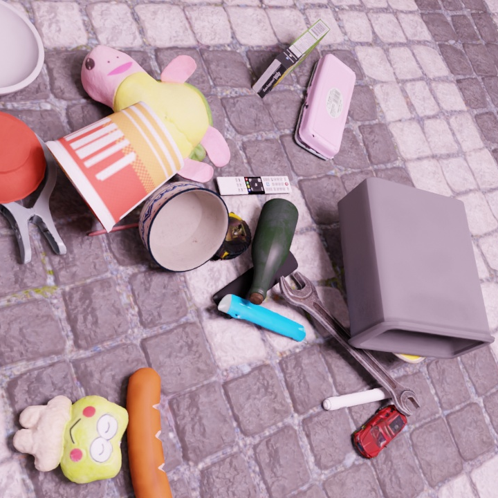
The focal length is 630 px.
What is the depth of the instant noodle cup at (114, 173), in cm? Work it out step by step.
Edge pixels: (75, 188), (164, 124)
Real size parallel to the image plane ≈ 13.2 cm
Size in the image = √((164 - 75)² + (188 - 124)²) = 110 px
Depth = focal length · real size / size in the image = 630 · 13.2 / 110 = 75.6 cm
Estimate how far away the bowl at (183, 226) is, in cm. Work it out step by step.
Edge pixels: (183, 181), (183, 272)
Real size parallel to the image plane ≈ 11.7 cm
Size in the image = 272 - 181 = 91 px
Depth = focal length · real size / size in the image = 630 · 11.7 / 91 = 81.0 cm
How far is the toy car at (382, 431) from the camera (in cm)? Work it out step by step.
Edge pixels: (398, 411), (357, 451)
Real size parallel to the image plane ≈ 8.0 cm
Size in the image = √((398 - 357)² + (451 - 411)²) = 57 px
Depth = focal length · real size / size in the image = 630 · 8.0 / 57 = 88.4 cm
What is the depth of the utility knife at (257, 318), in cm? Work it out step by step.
Edge pixels: (220, 300), (305, 336)
Real size parallel to the image plane ≈ 12.5 cm
Size in the image = √((305 - 220)² + (336 - 300)²) = 92 px
Depth = focal length · real size / size in the image = 630 · 12.5 / 92 = 85.6 cm
